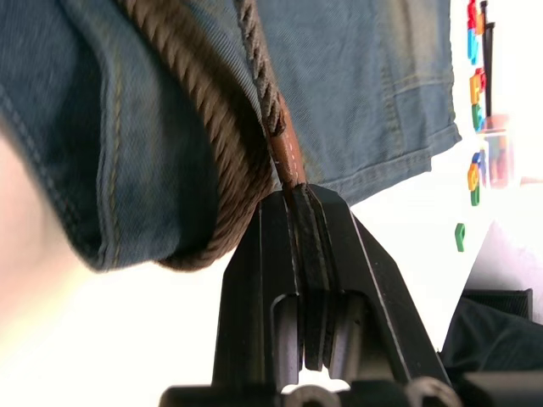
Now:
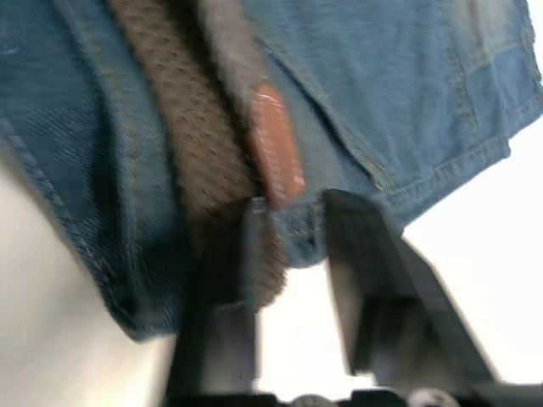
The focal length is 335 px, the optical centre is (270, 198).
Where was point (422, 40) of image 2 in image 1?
[360, 57]
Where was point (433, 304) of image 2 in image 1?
on the gripper
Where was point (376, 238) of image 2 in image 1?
on the gripper
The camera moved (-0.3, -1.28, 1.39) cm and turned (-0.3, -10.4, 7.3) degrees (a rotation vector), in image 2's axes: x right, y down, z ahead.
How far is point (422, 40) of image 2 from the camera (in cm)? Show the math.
Same point in image 1: (360, 57)
Lens distortion: small
Corrected for the turn = (360, 57) rotated by (0.3, 10.4, -7.3) degrees = (409, 31)
Shift in x = 409 - 422 = -13 px
Pixels from centre = 409 - 270 = 139 px
Depth = (focal length * move right - pixels from centre * move ahead) / shift = (335 * (-0.3) - 139 * 1.39) / (-13) = (-100.5 - 193.21) / (-13) = -293.71 / (-13) = 22.6 cm
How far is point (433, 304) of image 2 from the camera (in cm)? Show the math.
Same point in image 1: it moves with the camera, so can't triangulate
Depth by eye ~ 6.5 cm
